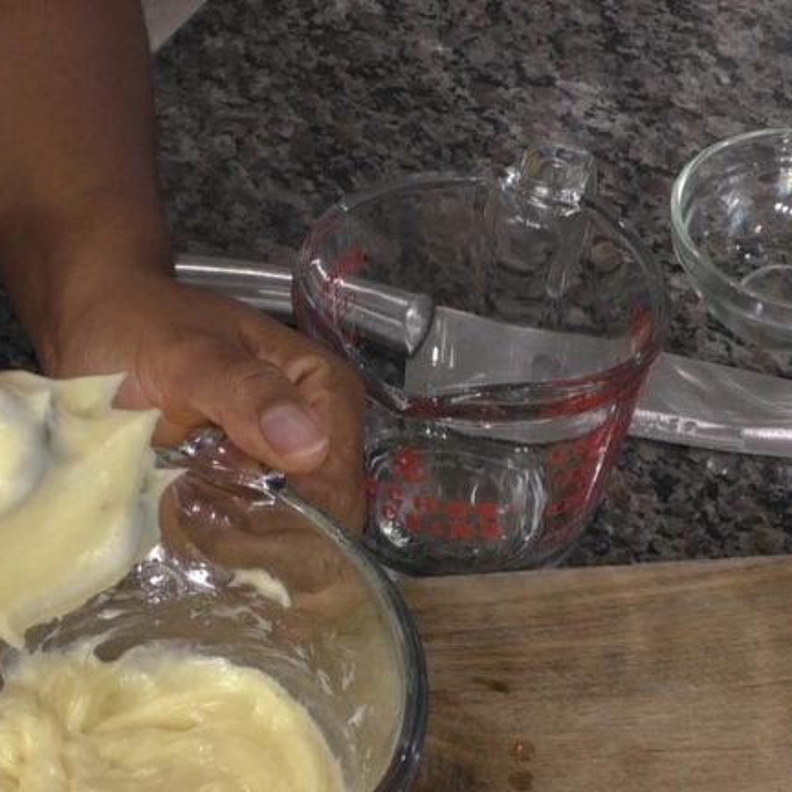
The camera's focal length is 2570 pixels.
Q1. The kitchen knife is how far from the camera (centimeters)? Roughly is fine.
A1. Its depth is about 90 centimeters.

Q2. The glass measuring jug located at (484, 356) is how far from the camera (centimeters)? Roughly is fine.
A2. Its depth is about 87 centimeters.

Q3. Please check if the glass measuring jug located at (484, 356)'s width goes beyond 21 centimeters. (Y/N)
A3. N

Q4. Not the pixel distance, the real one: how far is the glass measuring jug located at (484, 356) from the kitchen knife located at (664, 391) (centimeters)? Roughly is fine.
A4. They're about 7 centimeters apart.

